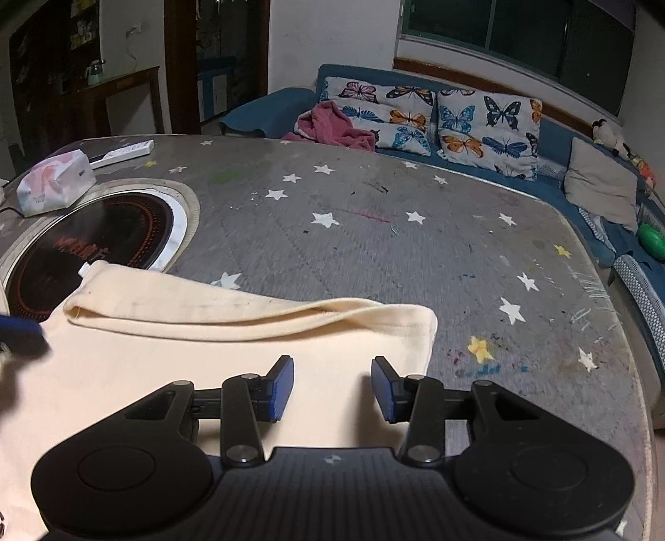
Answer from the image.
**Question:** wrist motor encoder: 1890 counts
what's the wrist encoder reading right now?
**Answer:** The wrist motor encoder reads 1890 counts.

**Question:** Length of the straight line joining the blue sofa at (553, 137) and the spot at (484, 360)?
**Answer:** 72.4 inches

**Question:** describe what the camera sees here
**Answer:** A black two-jaw gripper over a cream piece of fabric on a grey star-patterned table, with a round black hob to the left and a blue sofa with cushions behind.

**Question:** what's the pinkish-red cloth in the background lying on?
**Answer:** It's lying on the blue sofa.

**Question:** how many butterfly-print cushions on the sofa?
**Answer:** two

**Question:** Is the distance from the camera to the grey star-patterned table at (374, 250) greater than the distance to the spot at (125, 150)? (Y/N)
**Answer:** N

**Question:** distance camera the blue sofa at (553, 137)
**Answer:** 50.6 inches

